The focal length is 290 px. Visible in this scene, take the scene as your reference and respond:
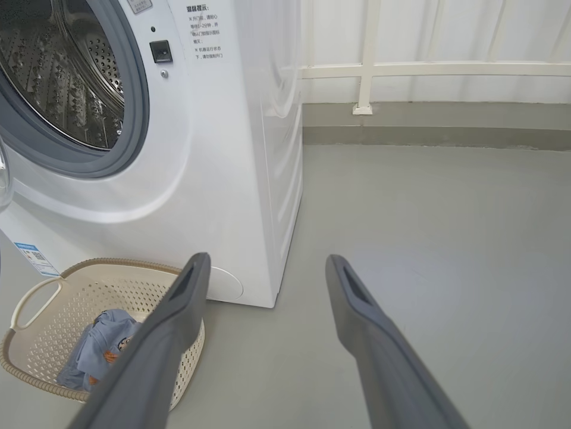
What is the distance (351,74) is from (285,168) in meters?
0.694

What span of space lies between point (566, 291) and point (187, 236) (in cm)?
69.7

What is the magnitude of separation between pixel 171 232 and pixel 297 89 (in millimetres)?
364

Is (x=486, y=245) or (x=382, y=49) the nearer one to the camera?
(x=486, y=245)

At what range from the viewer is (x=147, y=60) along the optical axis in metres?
0.304

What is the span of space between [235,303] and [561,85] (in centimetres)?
131.4

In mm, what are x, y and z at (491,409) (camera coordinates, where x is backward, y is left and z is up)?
(-432, -293, -277)

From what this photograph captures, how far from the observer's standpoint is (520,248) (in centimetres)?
66.7

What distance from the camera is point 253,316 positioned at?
1.843 ft

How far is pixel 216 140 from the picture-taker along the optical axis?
33.4cm

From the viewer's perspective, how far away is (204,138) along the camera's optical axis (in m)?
0.336

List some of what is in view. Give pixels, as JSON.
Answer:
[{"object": "basket", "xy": [38, 292]}]

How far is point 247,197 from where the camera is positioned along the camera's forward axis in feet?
1.249

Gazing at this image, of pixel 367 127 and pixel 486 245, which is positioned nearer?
pixel 486 245

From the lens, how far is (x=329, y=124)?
106.6 centimetres

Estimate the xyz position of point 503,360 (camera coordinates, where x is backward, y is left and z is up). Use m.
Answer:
(-0.484, -0.344, -0.231)

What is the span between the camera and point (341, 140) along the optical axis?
3.539 ft

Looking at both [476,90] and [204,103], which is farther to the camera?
[476,90]
